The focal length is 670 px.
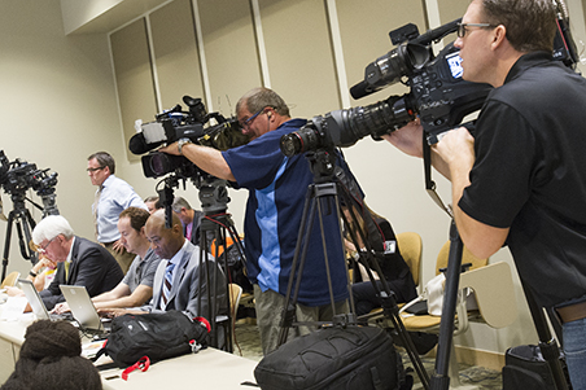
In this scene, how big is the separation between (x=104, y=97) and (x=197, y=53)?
205 cm

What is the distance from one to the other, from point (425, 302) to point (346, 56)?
5.69 ft

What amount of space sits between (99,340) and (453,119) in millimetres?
1775

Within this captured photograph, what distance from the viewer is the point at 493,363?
372cm

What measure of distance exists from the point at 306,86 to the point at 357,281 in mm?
1497

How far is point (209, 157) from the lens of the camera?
247 cm

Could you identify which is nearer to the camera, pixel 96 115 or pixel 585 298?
pixel 585 298

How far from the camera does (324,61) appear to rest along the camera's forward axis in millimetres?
4528

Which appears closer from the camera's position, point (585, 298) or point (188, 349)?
point (585, 298)

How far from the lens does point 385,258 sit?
3.73 meters

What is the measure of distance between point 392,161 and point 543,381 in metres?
1.71

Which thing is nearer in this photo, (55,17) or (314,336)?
(314,336)

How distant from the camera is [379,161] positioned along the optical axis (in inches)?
169

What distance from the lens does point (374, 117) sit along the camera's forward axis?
1.79 meters

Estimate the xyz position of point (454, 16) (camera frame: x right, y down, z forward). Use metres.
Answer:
(0.88, -0.97, 3.63)

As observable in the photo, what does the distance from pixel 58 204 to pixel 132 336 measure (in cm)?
536

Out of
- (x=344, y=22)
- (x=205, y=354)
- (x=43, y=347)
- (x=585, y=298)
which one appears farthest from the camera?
(x=344, y=22)

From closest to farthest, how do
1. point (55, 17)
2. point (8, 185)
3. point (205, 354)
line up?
1. point (205, 354)
2. point (8, 185)
3. point (55, 17)

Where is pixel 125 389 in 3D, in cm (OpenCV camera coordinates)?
(-50, 58, 202)

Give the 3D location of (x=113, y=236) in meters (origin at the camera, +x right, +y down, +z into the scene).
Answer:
(-1.43, 0.33, 5.34)

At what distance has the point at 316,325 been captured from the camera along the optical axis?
2254 mm

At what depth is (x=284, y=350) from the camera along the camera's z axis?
1.63 meters

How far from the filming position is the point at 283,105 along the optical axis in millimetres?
2653
